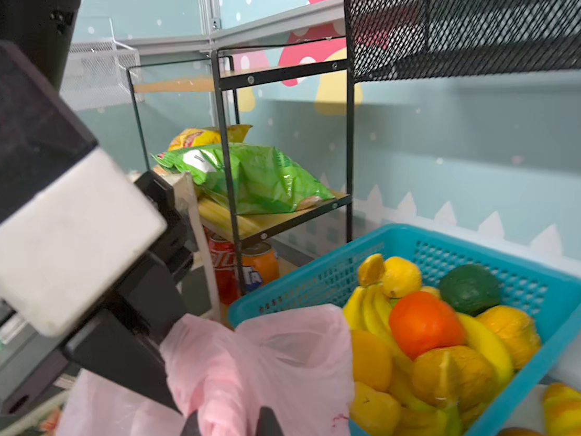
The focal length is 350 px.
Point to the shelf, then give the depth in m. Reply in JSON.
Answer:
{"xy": [350, 122], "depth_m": 0.509}

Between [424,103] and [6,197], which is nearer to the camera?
[6,197]

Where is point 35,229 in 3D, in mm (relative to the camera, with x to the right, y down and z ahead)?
(-53, 2, 65)

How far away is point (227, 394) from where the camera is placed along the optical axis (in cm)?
8.0

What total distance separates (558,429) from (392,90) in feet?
1.434

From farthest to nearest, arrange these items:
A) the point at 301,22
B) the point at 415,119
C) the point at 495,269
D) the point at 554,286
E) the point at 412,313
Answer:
the point at 301,22 → the point at 415,119 → the point at 495,269 → the point at 554,286 → the point at 412,313

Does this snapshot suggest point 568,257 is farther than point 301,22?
No

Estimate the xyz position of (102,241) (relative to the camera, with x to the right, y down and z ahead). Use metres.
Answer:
(-0.044, 0.005, 0.076)

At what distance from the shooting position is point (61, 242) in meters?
0.070

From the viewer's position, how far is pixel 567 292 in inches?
18.08

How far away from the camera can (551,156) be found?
46.0cm

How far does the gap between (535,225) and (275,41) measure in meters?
0.525

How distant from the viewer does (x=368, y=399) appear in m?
0.332

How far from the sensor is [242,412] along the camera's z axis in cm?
7.8

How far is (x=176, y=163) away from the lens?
1.424 feet

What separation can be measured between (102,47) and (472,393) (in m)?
0.788

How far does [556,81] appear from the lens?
0.442 metres

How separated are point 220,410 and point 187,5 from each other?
35.36 inches
